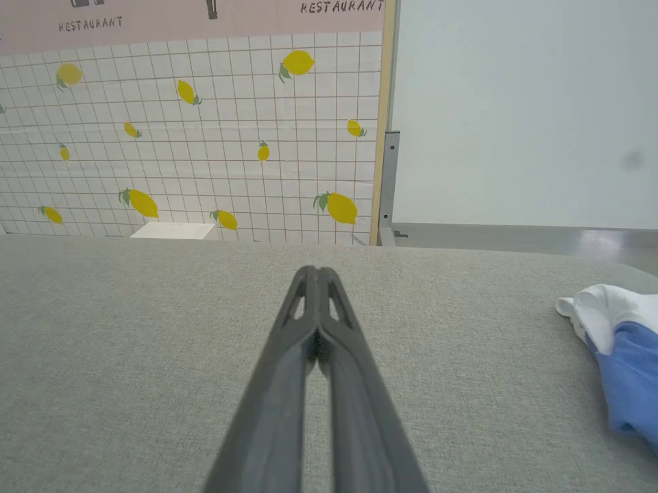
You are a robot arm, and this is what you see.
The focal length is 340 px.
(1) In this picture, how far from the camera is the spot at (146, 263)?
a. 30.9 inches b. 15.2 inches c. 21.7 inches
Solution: b.
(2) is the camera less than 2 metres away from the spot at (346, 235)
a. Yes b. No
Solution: a.
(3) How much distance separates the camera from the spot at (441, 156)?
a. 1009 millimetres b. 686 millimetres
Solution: a.
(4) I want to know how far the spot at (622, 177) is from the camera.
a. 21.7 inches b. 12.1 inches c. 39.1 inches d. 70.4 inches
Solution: c.
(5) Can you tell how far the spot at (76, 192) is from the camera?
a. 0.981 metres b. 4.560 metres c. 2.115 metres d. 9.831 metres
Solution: a.
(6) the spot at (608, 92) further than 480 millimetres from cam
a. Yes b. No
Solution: a.
